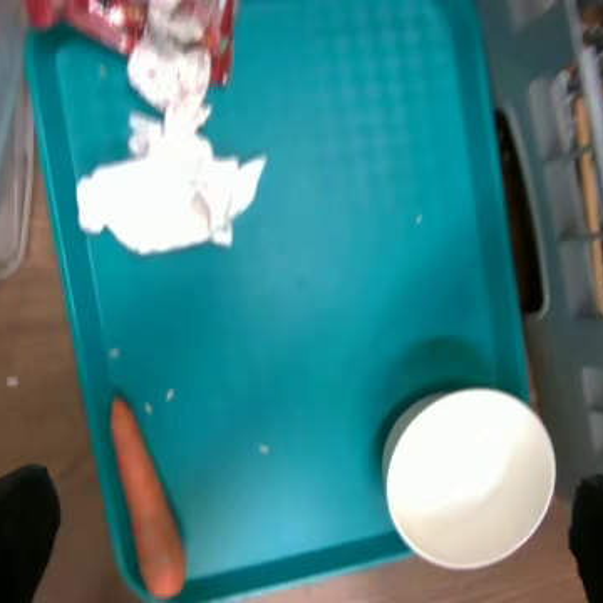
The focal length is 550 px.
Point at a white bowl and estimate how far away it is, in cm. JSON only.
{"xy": [469, 468], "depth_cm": 35.8}
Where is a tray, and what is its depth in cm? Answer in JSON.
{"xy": [268, 342], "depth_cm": 37.5}
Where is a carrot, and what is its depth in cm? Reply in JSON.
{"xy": [159, 550], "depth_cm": 34.3}
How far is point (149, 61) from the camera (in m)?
0.329
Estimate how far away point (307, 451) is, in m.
0.382
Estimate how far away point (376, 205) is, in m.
0.385
